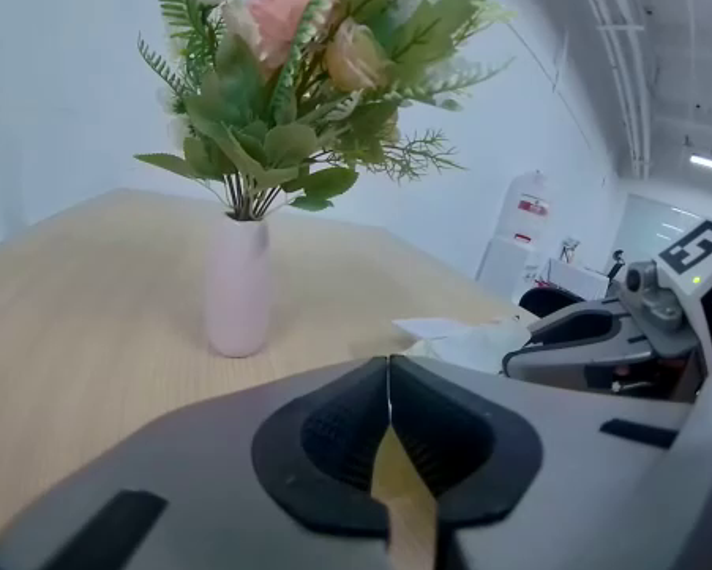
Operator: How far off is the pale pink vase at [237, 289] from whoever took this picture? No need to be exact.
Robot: Relative to the camera, the pale pink vase at [237, 289] sits at a depth of 0.18 metres.
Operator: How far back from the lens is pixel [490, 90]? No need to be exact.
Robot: The distance between the lens and pixel [490, 90] is 0.86 metres.
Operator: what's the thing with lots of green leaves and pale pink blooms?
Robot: it's a bouquet of flowers.
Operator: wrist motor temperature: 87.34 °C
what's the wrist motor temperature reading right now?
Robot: the wrist motor temperature is 87.34 °C.
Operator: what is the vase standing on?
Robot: a light wooden table
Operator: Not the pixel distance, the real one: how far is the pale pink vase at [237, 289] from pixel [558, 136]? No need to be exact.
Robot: From the pale pink vase at [237, 289] to pixel [558, 136] it is 2.28 metres.
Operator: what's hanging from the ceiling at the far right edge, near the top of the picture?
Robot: a lit ceiling light
